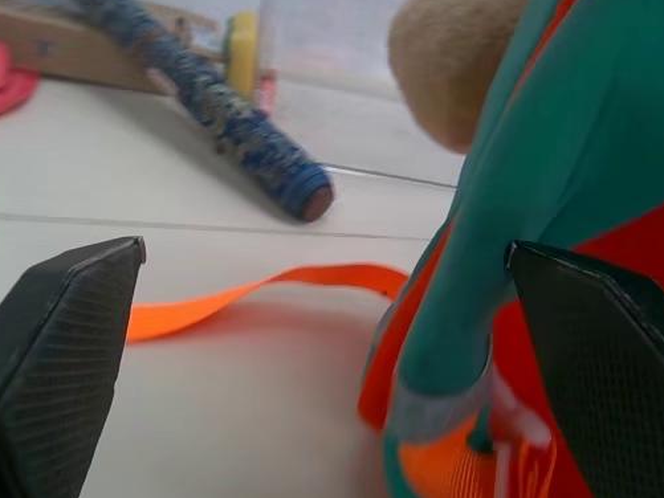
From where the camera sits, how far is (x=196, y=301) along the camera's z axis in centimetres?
20.1

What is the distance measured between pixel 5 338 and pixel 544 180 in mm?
85

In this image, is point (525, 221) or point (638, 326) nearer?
point (638, 326)

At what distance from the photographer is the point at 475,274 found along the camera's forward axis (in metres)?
0.100

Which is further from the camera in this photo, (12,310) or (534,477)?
(534,477)

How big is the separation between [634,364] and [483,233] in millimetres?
36

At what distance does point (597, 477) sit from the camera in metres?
0.075

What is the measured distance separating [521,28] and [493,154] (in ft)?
0.100

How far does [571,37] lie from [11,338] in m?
0.091

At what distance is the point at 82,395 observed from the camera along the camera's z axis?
0.233 feet

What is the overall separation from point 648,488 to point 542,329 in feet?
0.093

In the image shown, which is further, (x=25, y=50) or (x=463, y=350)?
(x=25, y=50)

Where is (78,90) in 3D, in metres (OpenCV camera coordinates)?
(-0.184, -0.115, 0.364)

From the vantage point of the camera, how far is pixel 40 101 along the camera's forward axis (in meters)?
0.336

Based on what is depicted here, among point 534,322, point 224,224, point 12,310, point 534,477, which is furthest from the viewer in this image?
point 224,224

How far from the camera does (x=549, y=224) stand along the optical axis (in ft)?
0.331

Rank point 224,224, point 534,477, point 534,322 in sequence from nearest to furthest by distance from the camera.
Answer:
point 534,322
point 534,477
point 224,224

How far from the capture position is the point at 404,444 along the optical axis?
0.388 feet

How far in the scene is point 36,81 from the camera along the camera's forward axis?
35.3 centimetres

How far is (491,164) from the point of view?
0.307 feet

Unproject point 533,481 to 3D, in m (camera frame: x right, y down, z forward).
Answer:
(0.047, 0.054, 0.125)

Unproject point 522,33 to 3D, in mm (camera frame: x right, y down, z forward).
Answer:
(37, -42, 103)
